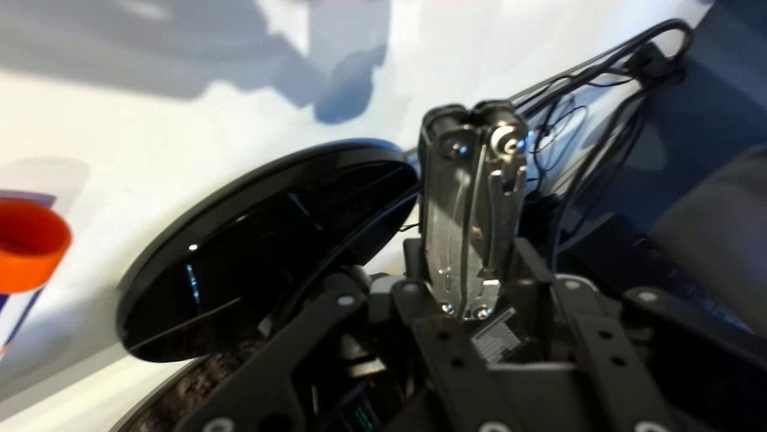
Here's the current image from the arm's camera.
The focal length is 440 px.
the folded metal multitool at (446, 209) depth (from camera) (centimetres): 14.7
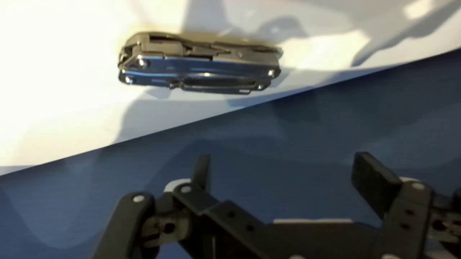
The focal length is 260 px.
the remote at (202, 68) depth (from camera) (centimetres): 15.6
